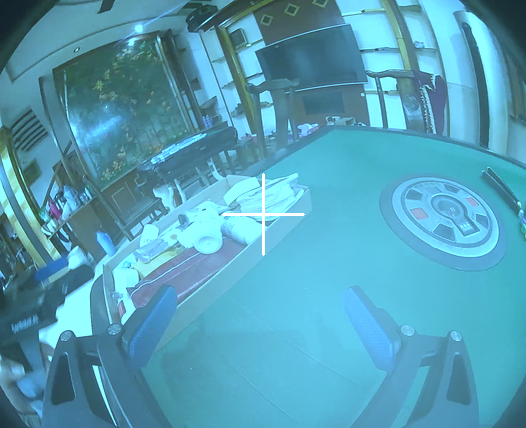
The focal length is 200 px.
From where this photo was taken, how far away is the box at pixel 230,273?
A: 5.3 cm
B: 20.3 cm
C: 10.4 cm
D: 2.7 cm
B
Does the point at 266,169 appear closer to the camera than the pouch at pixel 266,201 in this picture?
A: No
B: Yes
A
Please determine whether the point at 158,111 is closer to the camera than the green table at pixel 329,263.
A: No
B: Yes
A
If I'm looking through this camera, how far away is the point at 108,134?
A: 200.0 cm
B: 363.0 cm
A
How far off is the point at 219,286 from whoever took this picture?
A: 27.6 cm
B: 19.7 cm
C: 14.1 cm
B
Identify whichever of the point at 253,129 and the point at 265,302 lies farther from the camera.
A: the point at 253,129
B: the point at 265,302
A
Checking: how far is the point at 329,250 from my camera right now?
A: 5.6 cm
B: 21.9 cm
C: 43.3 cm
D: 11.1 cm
B
